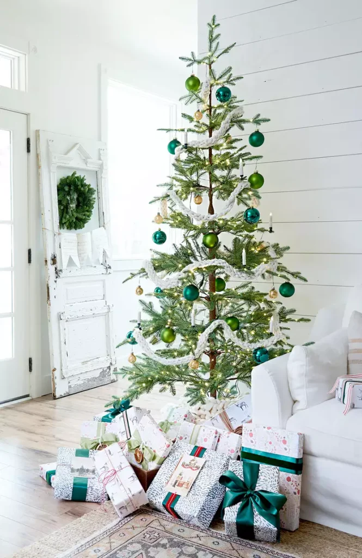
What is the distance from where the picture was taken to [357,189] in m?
2.91

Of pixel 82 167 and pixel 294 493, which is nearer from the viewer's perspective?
pixel 294 493

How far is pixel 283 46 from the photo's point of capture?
10.2ft

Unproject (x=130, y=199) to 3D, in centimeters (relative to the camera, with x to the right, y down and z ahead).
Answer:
(-45, -72, 485)

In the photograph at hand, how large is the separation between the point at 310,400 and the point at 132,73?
3.49 m

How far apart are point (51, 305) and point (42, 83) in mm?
1570

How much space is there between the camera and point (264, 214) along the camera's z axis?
322cm

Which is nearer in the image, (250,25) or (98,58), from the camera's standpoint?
(250,25)

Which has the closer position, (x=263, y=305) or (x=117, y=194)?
(x=263, y=305)

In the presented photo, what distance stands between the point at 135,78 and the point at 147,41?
0.40 meters

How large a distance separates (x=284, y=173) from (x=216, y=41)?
37.9 inches

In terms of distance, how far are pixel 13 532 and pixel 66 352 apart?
76.9 inches

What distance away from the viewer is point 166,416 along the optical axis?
295cm

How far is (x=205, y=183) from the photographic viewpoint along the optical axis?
3408 millimetres

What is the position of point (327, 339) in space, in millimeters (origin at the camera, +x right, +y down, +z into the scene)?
(650, 266, 2371)

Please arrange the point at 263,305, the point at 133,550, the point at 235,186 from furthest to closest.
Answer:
the point at 263,305 → the point at 235,186 → the point at 133,550

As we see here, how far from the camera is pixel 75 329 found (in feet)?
13.0

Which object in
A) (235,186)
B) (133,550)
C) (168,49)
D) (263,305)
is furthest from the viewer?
(168,49)

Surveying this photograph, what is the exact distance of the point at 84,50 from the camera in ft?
13.5

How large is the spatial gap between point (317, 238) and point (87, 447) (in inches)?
65.7

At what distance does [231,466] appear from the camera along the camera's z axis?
2.06 meters

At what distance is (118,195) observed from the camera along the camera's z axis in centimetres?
471

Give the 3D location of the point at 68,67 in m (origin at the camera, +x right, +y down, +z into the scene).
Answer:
(-0.84, -1.58, 4.00)
